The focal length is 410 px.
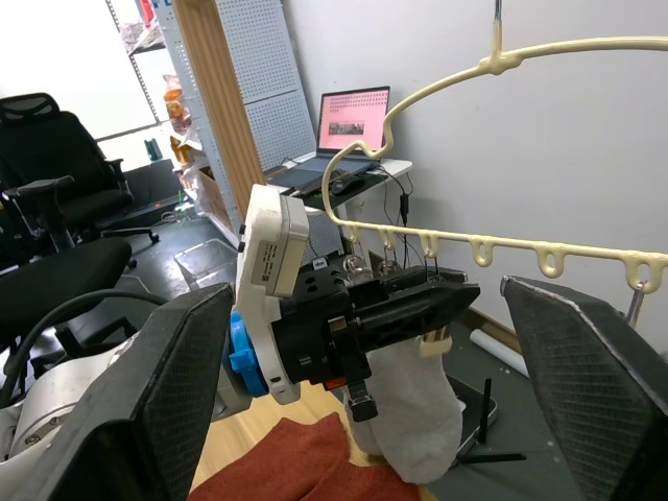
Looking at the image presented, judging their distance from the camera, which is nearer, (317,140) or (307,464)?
(307,464)

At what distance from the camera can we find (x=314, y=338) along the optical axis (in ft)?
0.694

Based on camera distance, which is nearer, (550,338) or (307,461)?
(550,338)

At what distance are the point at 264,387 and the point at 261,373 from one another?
0.011 meters

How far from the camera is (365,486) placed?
34.9 centimetres

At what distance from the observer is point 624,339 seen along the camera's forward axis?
0.222ft

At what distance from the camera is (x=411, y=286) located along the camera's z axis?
24.2cm

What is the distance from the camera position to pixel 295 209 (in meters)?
0.203

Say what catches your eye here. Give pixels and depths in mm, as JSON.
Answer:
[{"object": "light grey sock", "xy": [418, 418], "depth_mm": 329}]

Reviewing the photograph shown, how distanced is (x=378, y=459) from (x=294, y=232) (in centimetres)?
28.2

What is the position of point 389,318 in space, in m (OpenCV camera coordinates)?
(0.030, 0.038, 0.218)

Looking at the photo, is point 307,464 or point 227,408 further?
point 307,464

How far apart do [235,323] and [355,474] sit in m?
0.227

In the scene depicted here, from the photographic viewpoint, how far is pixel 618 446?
6.4 cm

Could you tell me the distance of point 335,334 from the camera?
0.211 m

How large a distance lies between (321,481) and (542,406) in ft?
1.085

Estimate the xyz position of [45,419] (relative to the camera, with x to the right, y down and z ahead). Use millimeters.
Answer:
(-142, 85, 198)

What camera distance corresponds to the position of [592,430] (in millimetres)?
70
